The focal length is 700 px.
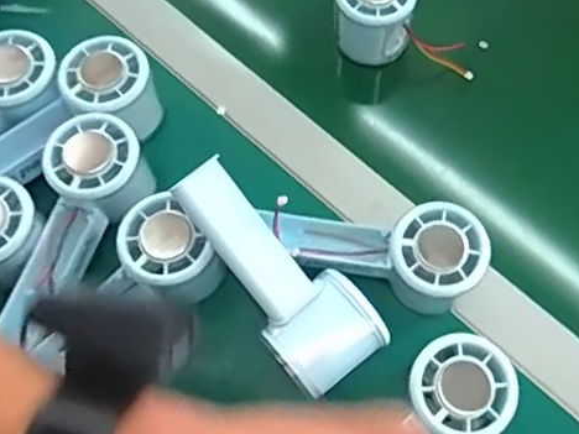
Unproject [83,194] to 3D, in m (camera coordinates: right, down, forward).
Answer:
(-0.124, -0.014, 0.436)

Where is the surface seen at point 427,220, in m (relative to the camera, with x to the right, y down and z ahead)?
(0.082, 0.002, 0.408)

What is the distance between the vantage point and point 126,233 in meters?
0.420

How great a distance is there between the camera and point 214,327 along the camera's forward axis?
46.4cm

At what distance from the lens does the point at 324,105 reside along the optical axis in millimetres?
1966

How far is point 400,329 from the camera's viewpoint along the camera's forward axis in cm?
44.0

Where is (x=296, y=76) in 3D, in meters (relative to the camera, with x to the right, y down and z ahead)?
(0.022, -0.422, 2.065)

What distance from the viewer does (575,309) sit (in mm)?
1104

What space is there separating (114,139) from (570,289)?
904 mm

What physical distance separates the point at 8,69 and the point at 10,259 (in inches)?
5.23

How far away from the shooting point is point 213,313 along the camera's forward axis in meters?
0.463

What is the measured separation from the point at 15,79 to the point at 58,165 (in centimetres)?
7.1

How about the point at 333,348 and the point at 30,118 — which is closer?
the point at 333,348

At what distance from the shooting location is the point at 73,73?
18.50 inches

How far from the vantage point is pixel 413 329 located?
1.445 ft

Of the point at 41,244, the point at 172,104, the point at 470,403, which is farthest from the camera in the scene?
the point at 172,104

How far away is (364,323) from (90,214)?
0.604ft

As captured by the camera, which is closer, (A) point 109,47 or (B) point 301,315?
(B) point 301,315

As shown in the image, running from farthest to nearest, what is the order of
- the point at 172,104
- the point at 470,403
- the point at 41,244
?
1. the point at 172,104
2. the point at 41,244
3. the point at 470,403

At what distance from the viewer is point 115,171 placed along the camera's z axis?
440 mm

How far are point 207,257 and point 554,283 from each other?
0.890 m

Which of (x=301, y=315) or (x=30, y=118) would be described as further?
(x=30, y=118)

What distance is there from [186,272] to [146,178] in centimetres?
7.3
